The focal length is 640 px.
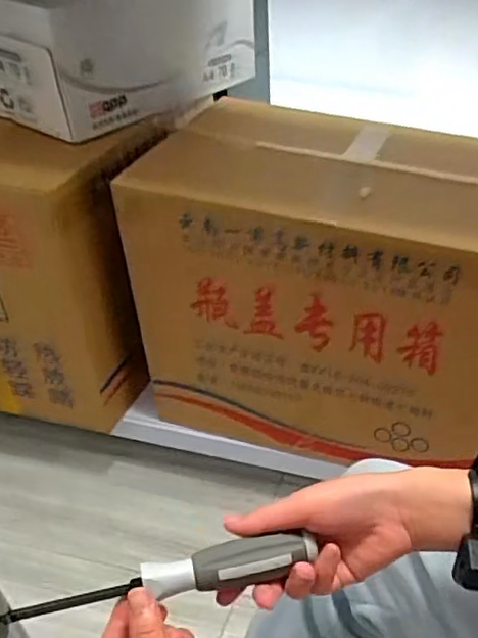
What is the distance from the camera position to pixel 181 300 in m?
1.09

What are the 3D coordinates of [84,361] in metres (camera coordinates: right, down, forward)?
(-0.265, 0.089, 1.190)

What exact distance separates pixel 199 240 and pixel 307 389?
289mm

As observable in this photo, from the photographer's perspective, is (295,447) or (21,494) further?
(21,494)

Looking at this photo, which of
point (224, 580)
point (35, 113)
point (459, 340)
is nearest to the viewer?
point (224, 580)

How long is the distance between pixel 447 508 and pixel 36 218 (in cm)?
80.2

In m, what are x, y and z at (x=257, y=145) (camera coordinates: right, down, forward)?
(0.039, -0.265, 1.082)

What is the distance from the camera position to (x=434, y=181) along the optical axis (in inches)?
38.33

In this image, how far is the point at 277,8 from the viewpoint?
2470 mm

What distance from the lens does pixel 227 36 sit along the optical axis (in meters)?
1.38

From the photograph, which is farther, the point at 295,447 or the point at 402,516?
the point at 295,447

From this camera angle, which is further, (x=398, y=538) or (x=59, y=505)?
(x=59, y=505)

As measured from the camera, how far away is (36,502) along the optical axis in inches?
52.18

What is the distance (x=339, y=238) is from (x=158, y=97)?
20.82 inches

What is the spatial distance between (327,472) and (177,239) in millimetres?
482

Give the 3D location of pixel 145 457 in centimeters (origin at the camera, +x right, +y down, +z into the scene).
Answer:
(-19.4, 30.8, 138.2)

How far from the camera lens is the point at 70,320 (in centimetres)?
114.5

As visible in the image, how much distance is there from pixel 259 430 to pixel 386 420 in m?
0.25

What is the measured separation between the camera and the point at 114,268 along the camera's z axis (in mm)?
1112

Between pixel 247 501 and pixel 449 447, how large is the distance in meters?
0.48

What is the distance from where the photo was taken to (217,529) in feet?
4.21

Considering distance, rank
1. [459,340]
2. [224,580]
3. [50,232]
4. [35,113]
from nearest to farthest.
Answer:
[224,580] < [459,340] < [50,232] < [35,113]

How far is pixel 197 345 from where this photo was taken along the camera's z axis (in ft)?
3.69
